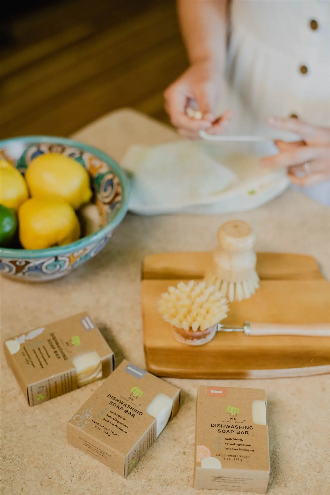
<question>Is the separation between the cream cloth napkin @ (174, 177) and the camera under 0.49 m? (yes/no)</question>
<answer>no</answer>
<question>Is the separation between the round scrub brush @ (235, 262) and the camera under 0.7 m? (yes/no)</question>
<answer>no</answer>
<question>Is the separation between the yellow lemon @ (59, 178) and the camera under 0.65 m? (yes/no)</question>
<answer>no</answer>
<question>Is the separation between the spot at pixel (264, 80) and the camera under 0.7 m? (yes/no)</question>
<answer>no</answer>
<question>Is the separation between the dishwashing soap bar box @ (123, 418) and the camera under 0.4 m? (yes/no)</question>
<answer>no</answer>
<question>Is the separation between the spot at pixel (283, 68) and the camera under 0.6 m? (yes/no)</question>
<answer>no</answer>
